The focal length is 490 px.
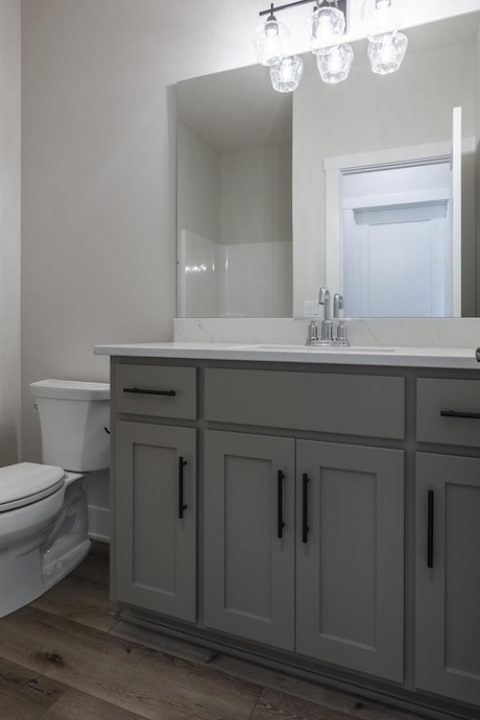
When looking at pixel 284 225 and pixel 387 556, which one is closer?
pixel 387 556

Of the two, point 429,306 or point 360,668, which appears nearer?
point 360,668

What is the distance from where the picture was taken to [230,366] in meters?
1.42

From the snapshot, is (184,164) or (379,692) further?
(184,164)

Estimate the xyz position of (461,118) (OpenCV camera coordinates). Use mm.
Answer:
(734, -802, 1583)

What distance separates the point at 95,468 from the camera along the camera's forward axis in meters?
2.03

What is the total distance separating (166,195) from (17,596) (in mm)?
1612

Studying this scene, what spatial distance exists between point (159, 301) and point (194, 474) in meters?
0.88

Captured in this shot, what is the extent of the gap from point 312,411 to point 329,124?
3.62 ft

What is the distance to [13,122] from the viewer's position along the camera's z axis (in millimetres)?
2310

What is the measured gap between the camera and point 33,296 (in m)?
2.39

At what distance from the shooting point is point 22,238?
7.89 ft

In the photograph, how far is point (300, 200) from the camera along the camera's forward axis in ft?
5.95

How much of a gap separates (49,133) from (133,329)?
1093 mm

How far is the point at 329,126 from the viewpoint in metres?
1.76

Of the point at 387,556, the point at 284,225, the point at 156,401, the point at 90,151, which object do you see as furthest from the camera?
the point at 90,151

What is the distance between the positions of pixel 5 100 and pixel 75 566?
2179mm

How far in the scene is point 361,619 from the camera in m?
1.31

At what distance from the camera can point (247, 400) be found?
1400 millimetres

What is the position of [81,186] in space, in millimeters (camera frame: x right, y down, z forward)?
(-752, -827, 2220)

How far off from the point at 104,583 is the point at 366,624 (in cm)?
105

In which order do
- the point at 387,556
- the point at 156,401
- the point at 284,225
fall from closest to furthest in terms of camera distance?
the point at 387,556 → the point at 156,401 → the point at 284,225

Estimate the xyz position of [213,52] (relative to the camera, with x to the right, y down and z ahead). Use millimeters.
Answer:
(-109, -1270, 1900)
